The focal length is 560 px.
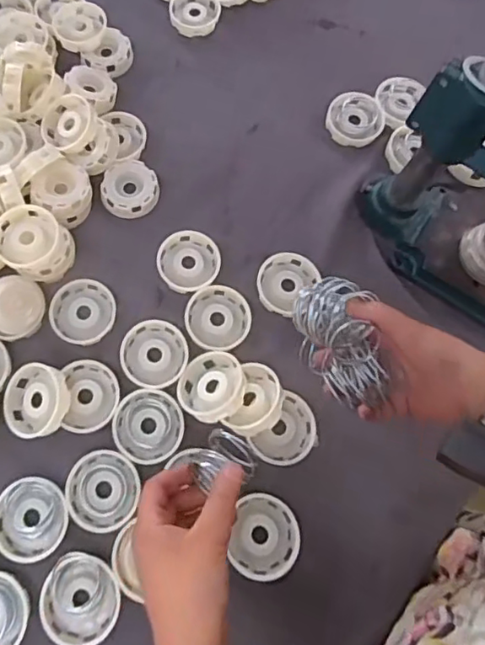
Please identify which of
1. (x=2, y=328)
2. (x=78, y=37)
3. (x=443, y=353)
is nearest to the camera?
(x=443, y=353)

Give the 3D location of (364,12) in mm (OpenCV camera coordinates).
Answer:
(171, -439, 749)

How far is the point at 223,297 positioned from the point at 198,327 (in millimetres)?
43

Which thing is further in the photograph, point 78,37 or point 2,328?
point 78,37

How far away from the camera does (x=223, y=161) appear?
637 mm

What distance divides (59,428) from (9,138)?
327 mm

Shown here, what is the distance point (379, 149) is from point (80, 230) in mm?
366

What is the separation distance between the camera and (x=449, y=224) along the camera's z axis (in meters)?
0.616

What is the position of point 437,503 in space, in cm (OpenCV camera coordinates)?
(17.5, 15.9, 58.7)

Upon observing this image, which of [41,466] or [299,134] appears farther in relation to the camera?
[299,134]

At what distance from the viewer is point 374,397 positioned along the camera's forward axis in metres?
0.478

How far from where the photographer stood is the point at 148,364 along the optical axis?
570 millimetres

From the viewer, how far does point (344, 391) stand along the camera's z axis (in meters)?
0.475

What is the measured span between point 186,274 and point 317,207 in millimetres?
169

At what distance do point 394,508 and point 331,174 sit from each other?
347mm

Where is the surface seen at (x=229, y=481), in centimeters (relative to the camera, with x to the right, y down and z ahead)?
(-1.3, 10.6, 42.2)

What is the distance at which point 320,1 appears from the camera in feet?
2.385

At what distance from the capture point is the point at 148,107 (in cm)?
64.1

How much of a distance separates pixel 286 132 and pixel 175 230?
0.191 meters

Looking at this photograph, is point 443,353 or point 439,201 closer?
point 443,353

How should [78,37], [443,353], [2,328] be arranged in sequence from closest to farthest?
[443,353]
[2,328]
[78,37]

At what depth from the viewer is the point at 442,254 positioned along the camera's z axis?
0.606 meters

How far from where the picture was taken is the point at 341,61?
70.8 centimetres
